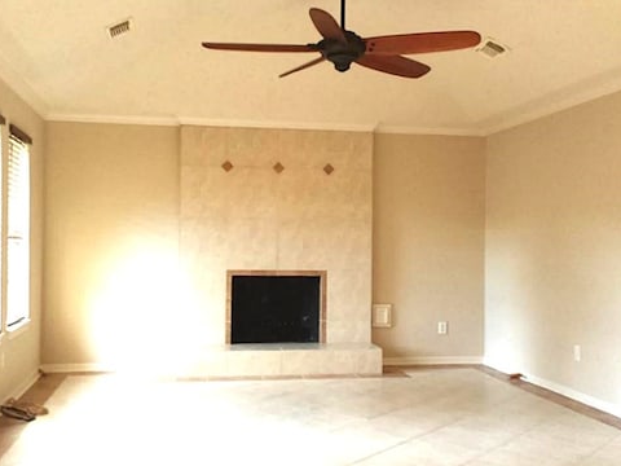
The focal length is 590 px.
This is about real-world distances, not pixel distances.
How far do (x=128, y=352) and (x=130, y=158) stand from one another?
1.89 meters

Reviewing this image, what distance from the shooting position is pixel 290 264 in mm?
5967

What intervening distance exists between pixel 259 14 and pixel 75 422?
3.21m

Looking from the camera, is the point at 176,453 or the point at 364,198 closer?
the point at 176,453

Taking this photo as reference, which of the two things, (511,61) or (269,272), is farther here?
(269,272)

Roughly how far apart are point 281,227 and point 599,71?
3.10 metres

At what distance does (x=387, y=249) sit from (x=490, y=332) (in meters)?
1.39

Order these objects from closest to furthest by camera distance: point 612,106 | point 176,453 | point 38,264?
point 176,453
point 612,106
point 38,264

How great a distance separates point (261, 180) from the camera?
594 centimetres

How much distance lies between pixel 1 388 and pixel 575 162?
4.81 metres

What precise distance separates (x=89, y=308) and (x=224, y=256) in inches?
54.1

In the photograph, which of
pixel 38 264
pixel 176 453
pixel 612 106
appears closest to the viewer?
pixel 176 453

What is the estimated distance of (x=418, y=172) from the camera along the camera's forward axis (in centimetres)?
631

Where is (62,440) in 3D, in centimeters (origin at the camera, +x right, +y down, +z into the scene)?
(-155, 130, 369)

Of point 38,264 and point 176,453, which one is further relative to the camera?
point 38,264

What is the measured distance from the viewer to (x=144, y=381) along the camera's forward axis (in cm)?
531

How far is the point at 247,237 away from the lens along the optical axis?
5.90m

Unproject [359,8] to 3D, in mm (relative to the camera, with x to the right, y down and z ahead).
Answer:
(352, -1633, 4318)

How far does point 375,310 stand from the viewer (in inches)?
243

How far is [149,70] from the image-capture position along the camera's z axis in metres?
5.11

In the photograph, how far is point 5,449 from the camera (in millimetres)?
3508

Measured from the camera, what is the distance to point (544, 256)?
17.5ft

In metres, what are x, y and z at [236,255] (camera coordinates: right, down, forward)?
(-0.74, 0.23, 5.89)
